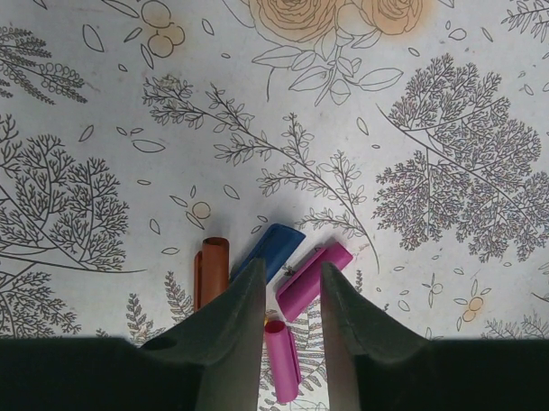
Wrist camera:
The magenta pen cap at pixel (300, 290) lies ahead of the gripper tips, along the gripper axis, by 6 mm.
